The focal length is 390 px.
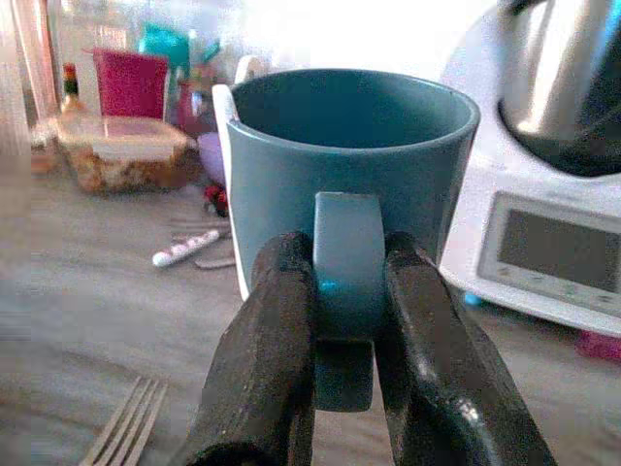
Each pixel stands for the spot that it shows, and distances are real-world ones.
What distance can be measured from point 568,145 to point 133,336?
0.373 metres

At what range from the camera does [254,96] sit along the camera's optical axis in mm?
136

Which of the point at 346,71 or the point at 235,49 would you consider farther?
the point at 235,49

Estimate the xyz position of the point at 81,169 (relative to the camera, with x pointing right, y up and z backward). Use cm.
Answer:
(-24.3, 6.2, -41.7)

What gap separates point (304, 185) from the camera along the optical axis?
91mm

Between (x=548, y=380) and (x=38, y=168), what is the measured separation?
53.8cm

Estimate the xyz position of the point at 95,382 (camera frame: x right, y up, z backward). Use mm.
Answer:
(-120, -87, -218)

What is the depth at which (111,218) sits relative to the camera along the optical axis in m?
0.426

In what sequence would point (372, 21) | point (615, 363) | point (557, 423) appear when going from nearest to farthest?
point (557, 423)
point (615, 363)
point (372, 21)

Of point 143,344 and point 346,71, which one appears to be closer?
point 346,71

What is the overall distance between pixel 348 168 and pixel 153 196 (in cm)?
45.6

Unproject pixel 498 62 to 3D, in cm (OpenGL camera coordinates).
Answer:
(17.7, 15.5, -36.9)

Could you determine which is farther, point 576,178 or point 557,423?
point 576,178

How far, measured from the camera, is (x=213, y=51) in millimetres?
636

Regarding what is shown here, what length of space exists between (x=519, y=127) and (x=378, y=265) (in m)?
0.345

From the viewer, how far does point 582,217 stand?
12.07 inches

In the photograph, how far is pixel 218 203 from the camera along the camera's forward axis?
474 mm

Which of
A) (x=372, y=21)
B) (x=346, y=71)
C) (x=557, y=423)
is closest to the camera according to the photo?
(x=346, y=71)

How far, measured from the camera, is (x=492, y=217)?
328mm

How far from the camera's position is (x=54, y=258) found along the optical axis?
33.4 cm

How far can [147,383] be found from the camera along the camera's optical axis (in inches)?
8.74

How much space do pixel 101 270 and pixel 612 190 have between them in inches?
16.46

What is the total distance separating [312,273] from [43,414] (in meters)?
0.197
